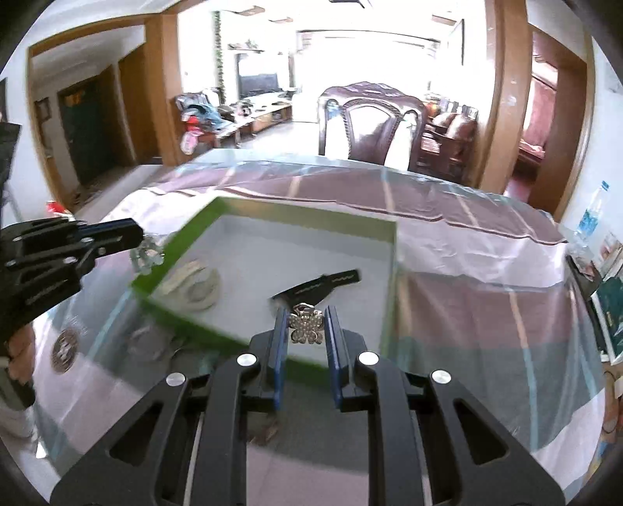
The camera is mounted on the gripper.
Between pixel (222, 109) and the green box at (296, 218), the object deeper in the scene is pixel (222, 109).
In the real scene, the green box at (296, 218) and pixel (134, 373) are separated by 0.30 metres, point to point.
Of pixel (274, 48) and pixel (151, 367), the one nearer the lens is pixel (151, 367).
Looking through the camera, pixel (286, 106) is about 4.03 metres away.
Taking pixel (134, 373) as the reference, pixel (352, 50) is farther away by 3.57 metres.
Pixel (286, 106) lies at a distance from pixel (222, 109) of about 1.67 metres.
